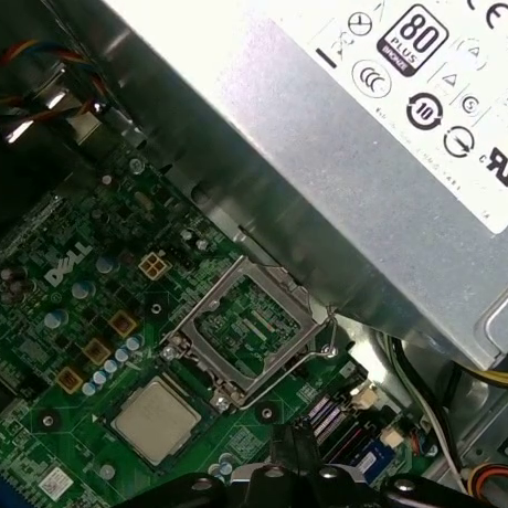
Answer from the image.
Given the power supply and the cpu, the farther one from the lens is the cpu.
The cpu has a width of 3.5 cm.
